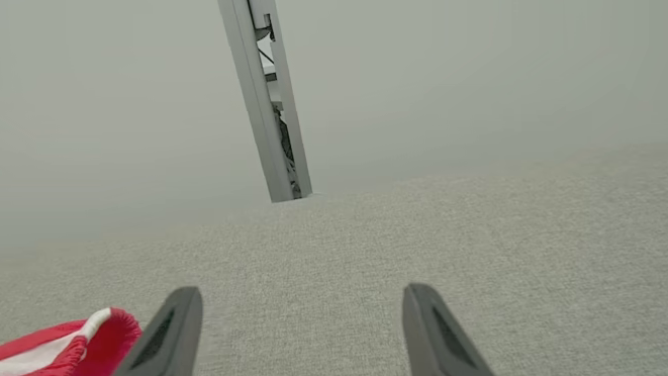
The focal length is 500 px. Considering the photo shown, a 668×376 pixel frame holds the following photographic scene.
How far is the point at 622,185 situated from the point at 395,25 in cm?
35.9

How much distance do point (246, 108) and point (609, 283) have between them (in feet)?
1.67

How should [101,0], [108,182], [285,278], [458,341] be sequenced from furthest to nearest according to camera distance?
1. [108,182]
2. [101,0]
3. [285,278]
4. [458,341]

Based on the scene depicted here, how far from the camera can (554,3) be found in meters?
0.65

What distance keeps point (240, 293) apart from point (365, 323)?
0.293 ft

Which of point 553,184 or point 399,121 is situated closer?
point 553,184

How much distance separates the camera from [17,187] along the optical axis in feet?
2.34

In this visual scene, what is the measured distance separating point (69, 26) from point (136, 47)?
8.8 centimetres

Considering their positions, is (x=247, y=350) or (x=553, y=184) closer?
(x=247, y=350)

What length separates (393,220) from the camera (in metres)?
0.38

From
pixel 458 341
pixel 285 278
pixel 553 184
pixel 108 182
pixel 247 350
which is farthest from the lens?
pixel 108 182

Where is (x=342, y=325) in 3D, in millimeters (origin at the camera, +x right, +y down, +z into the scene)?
(4, 76, 276)

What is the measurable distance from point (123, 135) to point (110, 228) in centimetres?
15.5

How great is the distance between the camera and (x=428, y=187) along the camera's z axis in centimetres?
43.5

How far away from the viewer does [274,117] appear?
69.9cm

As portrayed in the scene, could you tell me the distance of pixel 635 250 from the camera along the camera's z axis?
12.32 inches

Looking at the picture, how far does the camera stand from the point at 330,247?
35.9 centimetres

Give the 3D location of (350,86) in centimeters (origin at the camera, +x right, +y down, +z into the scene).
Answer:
(2.0, -13.6, 68.7)

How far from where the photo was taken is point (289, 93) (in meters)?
0.69

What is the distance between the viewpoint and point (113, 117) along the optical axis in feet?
2.23

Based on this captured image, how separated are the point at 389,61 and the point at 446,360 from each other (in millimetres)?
620

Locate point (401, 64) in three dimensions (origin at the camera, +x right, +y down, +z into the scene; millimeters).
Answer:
(87, -161, 675)

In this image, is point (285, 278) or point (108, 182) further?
point (108, 182)
